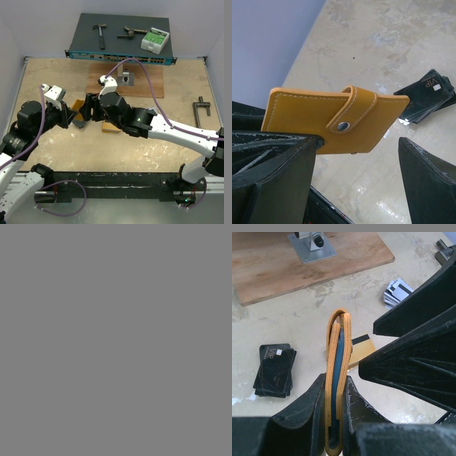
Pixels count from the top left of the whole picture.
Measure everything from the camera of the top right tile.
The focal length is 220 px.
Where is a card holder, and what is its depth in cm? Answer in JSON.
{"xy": [332, 118], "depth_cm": 15.3}
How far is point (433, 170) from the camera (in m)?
0.087
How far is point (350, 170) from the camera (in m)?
0.446
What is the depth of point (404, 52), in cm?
45.3
